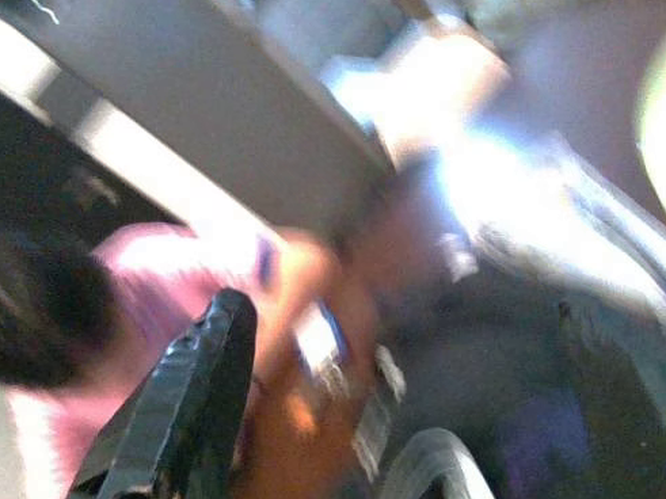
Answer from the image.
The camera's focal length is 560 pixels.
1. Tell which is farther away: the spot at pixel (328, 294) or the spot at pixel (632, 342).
the spot at pixel (328, 294)
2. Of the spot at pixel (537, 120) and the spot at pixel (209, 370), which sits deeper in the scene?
the spot at pixel (537, 120)
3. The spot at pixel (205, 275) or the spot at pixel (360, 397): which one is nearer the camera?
the spot at pixel (360, 397)
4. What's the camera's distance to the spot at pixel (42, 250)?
24.5 inches
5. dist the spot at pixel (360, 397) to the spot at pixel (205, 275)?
14.3 inches
